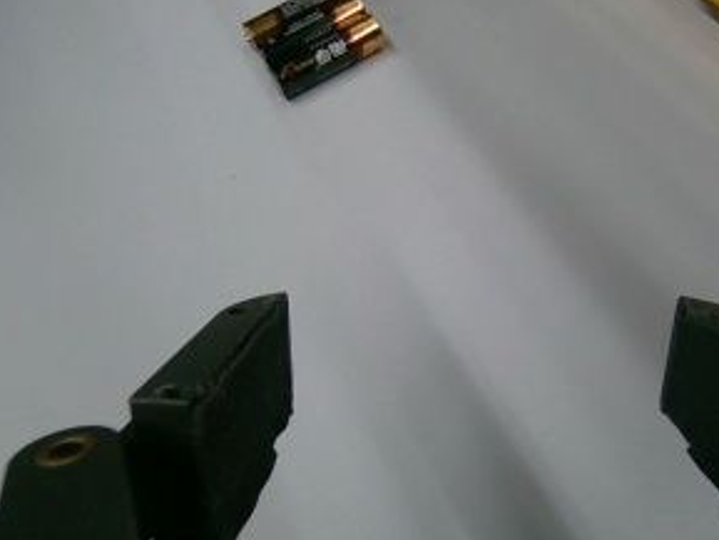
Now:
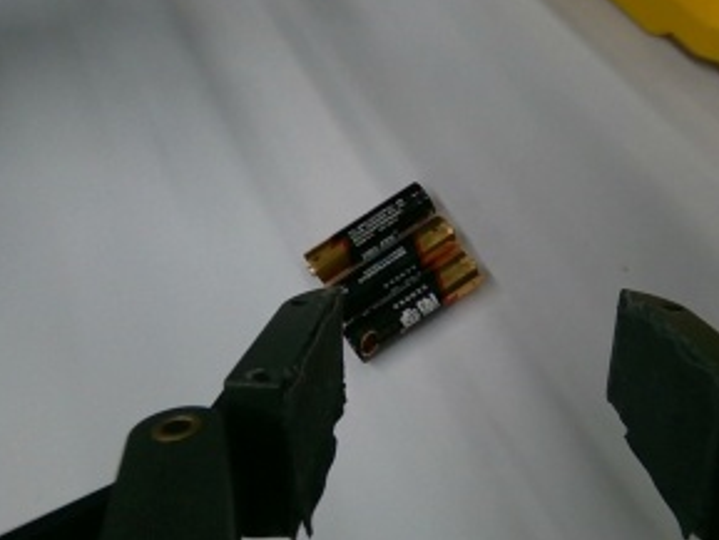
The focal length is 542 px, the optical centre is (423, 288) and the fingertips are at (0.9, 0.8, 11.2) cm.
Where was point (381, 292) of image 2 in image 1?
[302, 43]
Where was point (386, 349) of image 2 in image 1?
[308, 91]
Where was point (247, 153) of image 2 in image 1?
out of view
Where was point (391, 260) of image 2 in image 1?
[311, 20]
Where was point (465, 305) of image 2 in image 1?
[373, 61]
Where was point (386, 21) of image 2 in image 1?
out of view
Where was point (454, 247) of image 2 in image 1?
[362, 14]
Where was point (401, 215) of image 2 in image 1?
out of view
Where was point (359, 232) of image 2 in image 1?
[288, 7]
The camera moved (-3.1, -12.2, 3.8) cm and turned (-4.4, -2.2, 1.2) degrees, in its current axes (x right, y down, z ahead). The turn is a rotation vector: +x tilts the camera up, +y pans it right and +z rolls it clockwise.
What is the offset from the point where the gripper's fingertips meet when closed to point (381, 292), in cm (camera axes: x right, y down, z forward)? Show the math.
Match in image 1: (302, 43)
Lens distortion: small
Corrected for the turn = (302, 43) rotated by (4.4, 2.2, -1.2) degrees = (314, -4)
Parallax in y = -4 - 292 = -296 px
Pixels from centre = -4 - 288 = -292 px
Depth = (focal length * move down - pixels from centre * move ahead) / parallax = (542 * (-12.2) - (-292) * 3.8) / (-296) = (-6612.4 - (-1109.6)) / (-296) = -5502.8 / (-296) = 18.6 cm
Right of the camera = (x - centre x) * depth / focal length = (381 - 423) * 18.6 / 542 = -1.4 cm
Down from the camera = (y - centre y) * depth / focal length = (292 - 288) * 18.6 / 542 = 0.1 cm
Offset = (right, down, depth) - fingertips = (-1.4, 0.1, 18.6) - (0.9, 0.8, 11.2) = (-2.3, -0.7, 7.4) cm
Would the fingertips close on that exact spot? no
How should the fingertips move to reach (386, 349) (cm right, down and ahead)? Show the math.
Match in image 1: (308, 91)
Lens distortion: small
Corrected for the turn = (308, 91) rotated by (4.4, 2.2, -1.2) degrees = (322, 46)
Parallax in y = 46 - 349 = -303 px
Pixels from centre = 46 - 288 = -242 px
Depth = (focal length * move down - pixels from centre * move ahead) / parallax = (542 * (-12.2) - (-242) * 3.8) / (-303) = (-6612.4 - (-919.6)) / (-303) = -5692.8 / (-303) = 18.8 cm
Right of the camera = (x - centre x) * depth / focal length = (386 - 423) * 18.8 / 542 = -1.3 cm
Down from the camera = (y - centre y) * depth / focal length = (349 - 288) * 18.8 / 542 = 2.1 cm
Offset = (right, down, depth) - fingertips = (-1.3, 2.1, 18.8) - (0.9, 0.8, 11.2) = (-2.2, 1.3, 7.6) cm
Would the fingertips close on that exact spot? no
